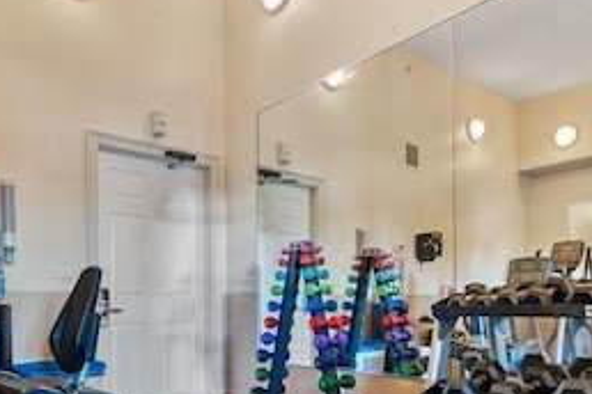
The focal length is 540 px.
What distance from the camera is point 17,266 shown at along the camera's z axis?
3.20 m

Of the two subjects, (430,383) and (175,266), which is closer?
(430,383)

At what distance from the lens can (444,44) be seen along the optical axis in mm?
3226

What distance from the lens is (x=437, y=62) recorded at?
325 centimetres

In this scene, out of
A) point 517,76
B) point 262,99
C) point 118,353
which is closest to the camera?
point 517,76

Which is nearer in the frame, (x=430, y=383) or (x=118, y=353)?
(x=430, y=383)

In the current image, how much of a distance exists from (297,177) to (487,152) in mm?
1436

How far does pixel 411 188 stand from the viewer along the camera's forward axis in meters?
3.38

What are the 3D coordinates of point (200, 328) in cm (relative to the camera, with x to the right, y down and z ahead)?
(-79, 109, 418)

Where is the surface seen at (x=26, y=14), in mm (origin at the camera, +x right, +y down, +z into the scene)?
(-1780, -1144, 3604)

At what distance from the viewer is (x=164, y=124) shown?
4146mm

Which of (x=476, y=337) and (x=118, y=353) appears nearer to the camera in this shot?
(x=476, y=337)

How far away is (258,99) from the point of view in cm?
434

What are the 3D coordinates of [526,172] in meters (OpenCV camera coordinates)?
(1.08, -0.07, 2.85)

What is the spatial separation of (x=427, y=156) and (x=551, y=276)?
1.09 metres

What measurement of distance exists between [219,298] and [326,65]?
1.90m

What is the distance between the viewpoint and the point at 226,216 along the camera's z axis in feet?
14.5

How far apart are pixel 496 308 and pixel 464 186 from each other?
99 centimetres

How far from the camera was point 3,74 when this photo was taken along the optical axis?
3.41 meters

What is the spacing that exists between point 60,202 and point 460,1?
2.62 meters

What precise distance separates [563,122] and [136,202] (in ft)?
9.00

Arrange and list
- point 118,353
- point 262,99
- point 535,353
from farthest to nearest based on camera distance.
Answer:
1. point 262,99
2. point 118,353
3. point 535,353

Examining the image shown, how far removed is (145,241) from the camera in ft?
13.1
